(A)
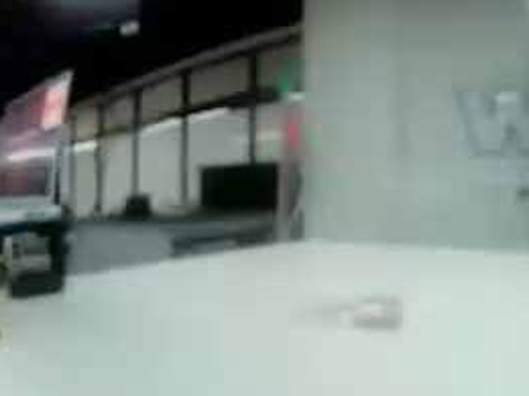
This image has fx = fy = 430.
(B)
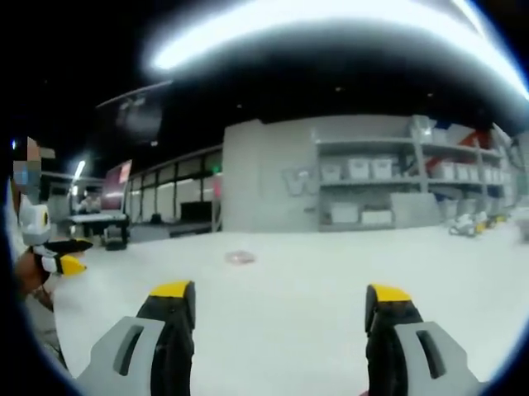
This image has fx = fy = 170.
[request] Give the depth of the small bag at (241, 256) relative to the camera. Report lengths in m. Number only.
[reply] 0.46
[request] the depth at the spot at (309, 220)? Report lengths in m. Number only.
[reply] 3.34
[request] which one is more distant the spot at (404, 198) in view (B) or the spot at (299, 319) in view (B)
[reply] spot at (404, 198) in view (B)
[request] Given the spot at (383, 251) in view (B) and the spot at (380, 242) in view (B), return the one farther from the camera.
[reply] spot at (380, 242) in view (B)
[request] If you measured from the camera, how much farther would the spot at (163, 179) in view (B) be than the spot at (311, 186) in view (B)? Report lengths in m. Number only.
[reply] 0.80
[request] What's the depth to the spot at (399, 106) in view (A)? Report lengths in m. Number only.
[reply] 3.50
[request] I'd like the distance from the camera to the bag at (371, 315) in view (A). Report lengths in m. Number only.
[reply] 0.48
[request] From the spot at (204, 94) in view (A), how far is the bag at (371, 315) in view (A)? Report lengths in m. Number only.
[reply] 4.51
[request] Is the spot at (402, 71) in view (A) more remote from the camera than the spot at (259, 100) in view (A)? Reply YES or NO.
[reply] NO.
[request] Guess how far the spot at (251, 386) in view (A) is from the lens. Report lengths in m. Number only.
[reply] 0.32
